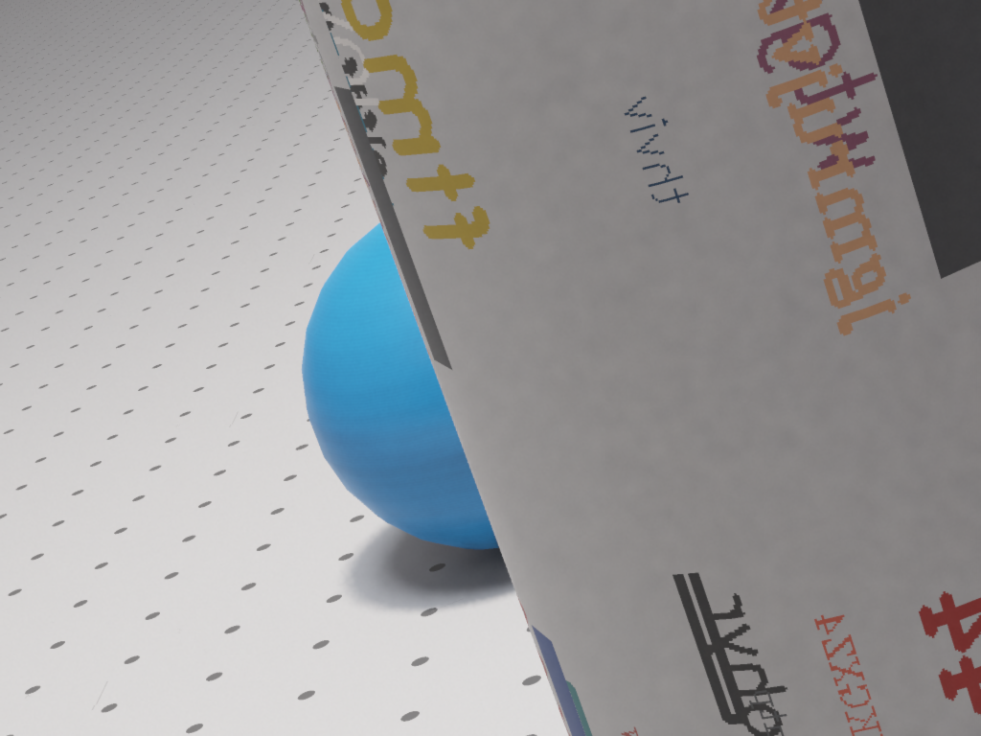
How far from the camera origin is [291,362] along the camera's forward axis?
2.022 feet

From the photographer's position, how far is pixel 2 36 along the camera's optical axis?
221.8 cm

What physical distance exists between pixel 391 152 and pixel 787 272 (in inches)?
1.56

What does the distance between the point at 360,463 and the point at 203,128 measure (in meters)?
0.73

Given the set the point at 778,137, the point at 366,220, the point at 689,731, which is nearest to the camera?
the point at 778,137

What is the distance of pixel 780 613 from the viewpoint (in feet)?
0.66

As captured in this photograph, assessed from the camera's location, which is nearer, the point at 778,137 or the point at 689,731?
the point at 778,137

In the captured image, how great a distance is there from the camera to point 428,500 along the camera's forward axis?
1.313 ft

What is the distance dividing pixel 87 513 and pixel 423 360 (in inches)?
7.12

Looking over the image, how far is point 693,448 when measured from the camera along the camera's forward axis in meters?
0.20

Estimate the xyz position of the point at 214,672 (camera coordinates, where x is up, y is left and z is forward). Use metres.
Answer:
(-0.056, 0.051, 0.418)

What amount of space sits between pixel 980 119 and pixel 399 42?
5.1cm

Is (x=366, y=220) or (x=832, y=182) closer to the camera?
(x=832, y=182)

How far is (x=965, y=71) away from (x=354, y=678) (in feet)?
0.74

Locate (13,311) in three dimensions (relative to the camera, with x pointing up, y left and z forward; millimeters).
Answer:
(21, 175, 825)

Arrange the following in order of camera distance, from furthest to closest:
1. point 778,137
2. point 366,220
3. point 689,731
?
point 366,220 → point 689,731 → point 778,137

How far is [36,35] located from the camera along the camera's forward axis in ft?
6.81

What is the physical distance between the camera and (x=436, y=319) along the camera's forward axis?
0.21 metres

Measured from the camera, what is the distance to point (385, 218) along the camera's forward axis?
8.55 inches

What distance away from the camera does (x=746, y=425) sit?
0.643ft

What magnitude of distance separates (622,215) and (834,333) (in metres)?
0.02

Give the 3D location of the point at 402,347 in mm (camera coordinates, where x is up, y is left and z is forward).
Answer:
(4, 15, 393)

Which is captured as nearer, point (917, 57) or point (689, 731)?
point (917, 57)
